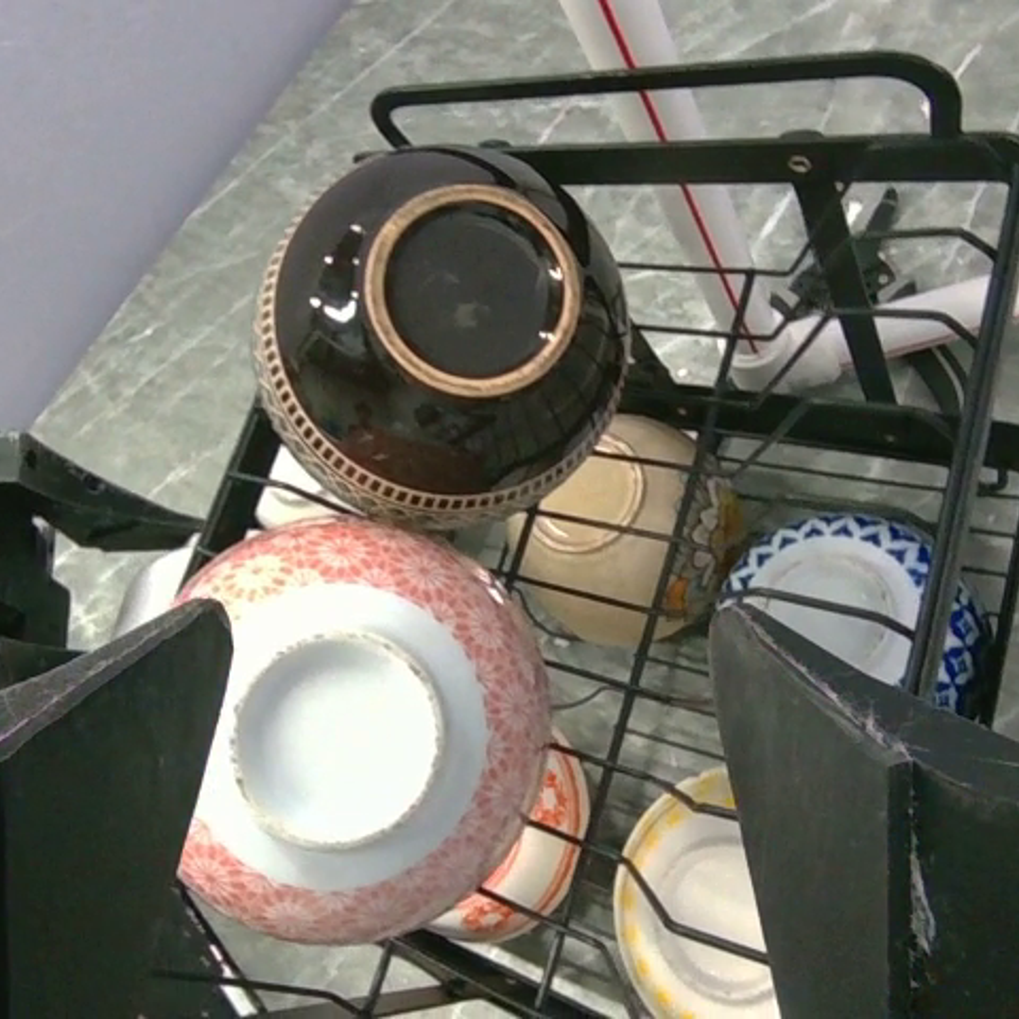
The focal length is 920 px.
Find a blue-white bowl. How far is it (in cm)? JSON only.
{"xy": [848, 561], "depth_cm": 36.5}
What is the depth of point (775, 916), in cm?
11.3
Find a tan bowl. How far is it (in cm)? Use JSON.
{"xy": [591, 557], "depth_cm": 40.7}
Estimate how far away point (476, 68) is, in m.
0.681
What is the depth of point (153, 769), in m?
0.118
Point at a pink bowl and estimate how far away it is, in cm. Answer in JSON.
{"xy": [385, 716], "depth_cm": 20.5}
